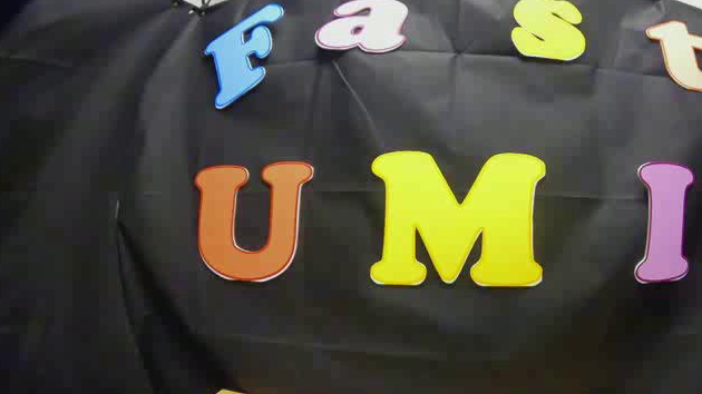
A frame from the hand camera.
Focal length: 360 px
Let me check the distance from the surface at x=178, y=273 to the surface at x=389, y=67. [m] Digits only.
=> 0.698
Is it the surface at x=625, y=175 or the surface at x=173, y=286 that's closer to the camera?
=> surface at x=625, y=175
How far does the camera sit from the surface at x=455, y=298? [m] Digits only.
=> 0.611
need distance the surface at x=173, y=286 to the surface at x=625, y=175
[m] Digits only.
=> 1.047
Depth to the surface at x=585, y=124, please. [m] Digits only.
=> 0.603
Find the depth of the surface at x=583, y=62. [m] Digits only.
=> 0.626
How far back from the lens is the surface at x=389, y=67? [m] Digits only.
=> 0.729
